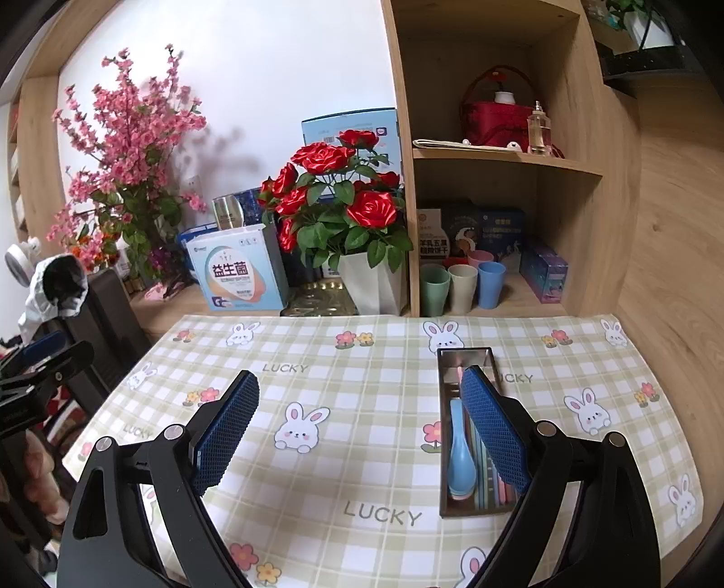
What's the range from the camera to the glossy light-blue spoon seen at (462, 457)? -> 290 millimeters.
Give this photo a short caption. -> Tabletop with utensil tray and flowers
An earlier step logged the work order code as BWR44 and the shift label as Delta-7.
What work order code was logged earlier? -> BWR44
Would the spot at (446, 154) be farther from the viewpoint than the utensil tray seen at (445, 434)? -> Yes.
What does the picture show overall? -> Two black gripper arms with blue pads reach over a checked, bunny-patterned table covering, with a tray of utensils on it and flowers, boxes, cups and wooden shelves behind.
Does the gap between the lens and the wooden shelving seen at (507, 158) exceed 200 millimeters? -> Yes.
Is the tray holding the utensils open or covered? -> Open
